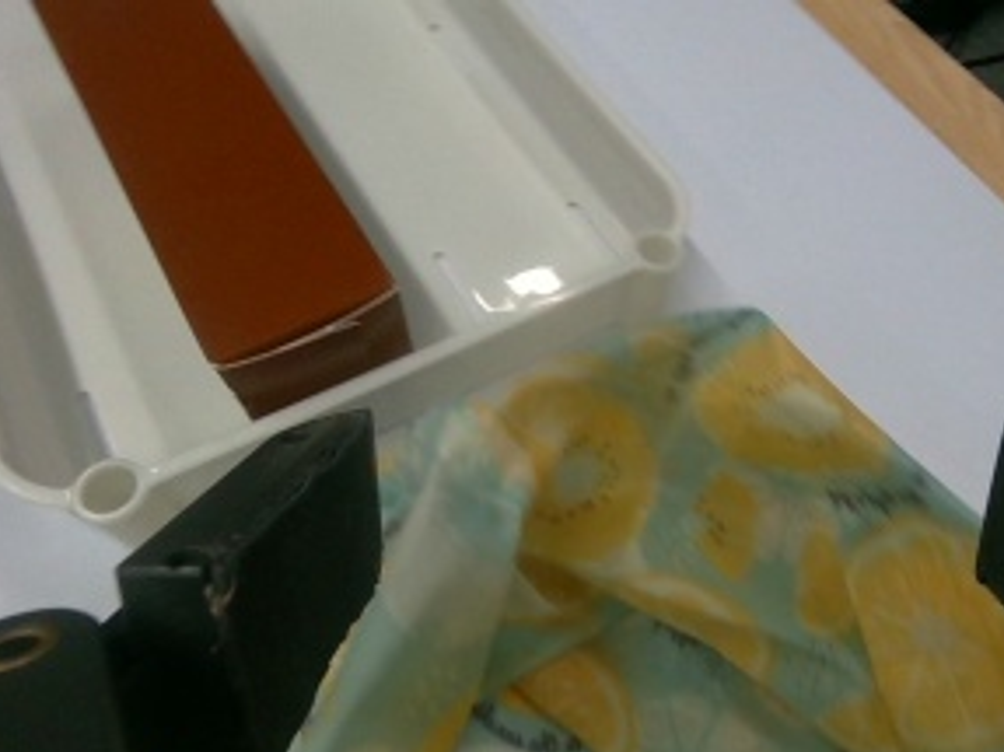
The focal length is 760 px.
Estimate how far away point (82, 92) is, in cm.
21.5
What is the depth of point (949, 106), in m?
0.382
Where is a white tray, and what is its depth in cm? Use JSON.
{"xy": [515, 201], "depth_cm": 28.6}
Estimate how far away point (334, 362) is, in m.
0.195
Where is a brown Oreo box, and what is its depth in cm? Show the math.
Pixel: (278, 274)
Opposite edges: (141, 217), (297, 138)
Size in pixels = √((297 − 141)² + (217 − 138)²) = 175 px
Actual size ≈ 4.6 cm
Distance from the camera = focal length × actual size / size in pixels = 760 × 4.6 / 175 = 20.0 cm
